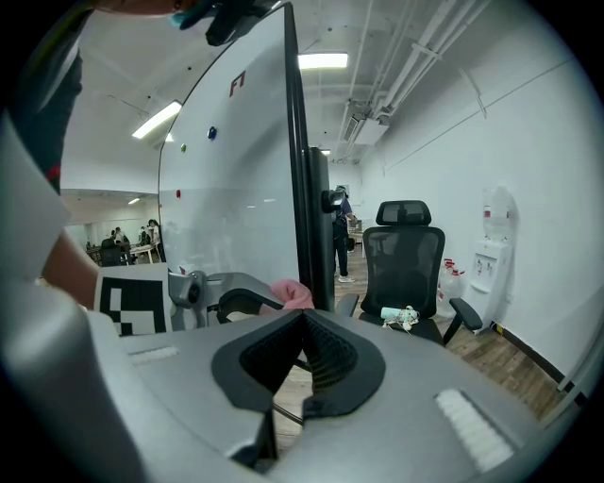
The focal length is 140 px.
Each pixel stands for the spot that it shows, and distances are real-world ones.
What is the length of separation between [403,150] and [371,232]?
10.088 ft

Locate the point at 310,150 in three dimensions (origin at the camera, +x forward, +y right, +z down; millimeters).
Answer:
(144, 9, -96)

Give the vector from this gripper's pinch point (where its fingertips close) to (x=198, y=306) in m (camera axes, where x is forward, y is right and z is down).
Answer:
(0.016, -0.103, 0.022)

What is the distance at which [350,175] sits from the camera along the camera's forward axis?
574.3 cm

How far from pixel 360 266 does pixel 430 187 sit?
8.018 ft

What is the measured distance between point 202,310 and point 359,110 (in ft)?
13.705

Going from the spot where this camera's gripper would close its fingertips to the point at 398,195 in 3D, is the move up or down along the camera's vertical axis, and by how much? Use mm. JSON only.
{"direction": "up", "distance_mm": 1083}

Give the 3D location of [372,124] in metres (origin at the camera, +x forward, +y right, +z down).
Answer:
(2.586, 1.642, -2.628)

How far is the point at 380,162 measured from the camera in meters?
3.757

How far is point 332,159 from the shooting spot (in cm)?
571.1

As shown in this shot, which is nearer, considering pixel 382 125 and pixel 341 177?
pixel 382 125

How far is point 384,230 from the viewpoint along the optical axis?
3.154ft

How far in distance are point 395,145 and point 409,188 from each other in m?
1.197

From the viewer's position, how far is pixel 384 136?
320.3 centimetres

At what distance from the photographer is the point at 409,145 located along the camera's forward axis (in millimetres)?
2303

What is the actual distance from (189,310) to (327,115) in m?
4.558

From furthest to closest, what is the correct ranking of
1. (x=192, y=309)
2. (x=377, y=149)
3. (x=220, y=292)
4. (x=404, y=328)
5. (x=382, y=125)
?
(x=377, y=149), (x=382, y=125), (x=404, y=328), (x=220, y=292), (x=192, y=309)

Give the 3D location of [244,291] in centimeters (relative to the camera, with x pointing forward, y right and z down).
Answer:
(15.9, -6.9, 6.7)

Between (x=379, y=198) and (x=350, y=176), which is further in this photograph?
(x=350, y=176)

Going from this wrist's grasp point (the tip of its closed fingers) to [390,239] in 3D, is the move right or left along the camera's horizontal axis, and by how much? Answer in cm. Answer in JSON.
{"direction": "right", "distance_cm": 64.2}

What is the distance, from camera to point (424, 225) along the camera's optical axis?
806 millimetres

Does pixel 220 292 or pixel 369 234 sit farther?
pixel 369 234

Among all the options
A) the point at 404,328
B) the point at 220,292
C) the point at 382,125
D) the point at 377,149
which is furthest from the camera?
the point at 377,149

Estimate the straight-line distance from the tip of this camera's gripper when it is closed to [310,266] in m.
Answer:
0.072

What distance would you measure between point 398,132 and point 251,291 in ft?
13.822

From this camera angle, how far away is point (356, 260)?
13.156ft

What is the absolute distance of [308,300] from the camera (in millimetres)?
170
